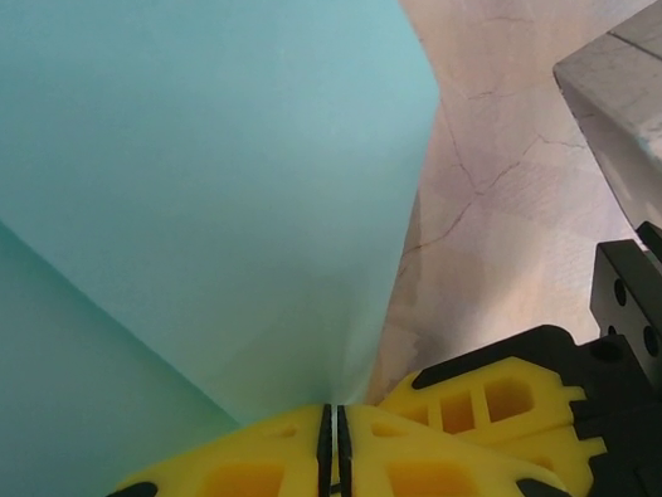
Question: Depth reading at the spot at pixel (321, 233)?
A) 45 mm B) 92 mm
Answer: B)

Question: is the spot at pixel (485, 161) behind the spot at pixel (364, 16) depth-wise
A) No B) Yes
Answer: B)

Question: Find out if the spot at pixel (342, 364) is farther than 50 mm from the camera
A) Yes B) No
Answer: A)

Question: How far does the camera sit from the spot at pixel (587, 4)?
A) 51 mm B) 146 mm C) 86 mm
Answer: B)

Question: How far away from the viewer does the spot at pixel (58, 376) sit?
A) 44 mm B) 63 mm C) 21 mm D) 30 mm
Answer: B)

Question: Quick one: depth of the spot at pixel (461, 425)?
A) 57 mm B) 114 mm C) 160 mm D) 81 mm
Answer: B)

